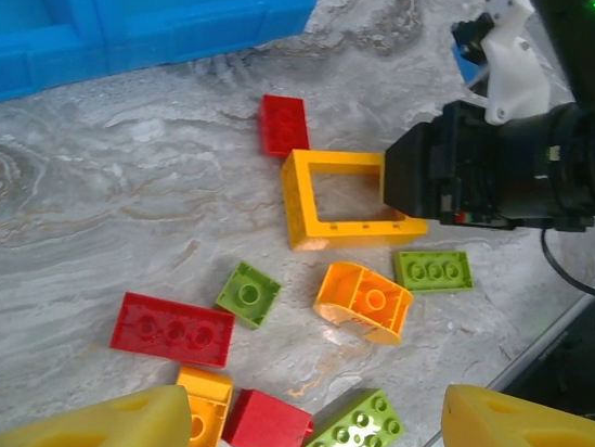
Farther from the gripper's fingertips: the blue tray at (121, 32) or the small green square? The blue tray
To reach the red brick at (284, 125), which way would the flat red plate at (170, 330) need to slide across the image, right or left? Right
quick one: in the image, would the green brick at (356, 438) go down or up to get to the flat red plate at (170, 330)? Up
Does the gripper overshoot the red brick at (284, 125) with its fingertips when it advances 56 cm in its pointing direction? Yep
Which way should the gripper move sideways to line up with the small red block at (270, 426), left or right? Left
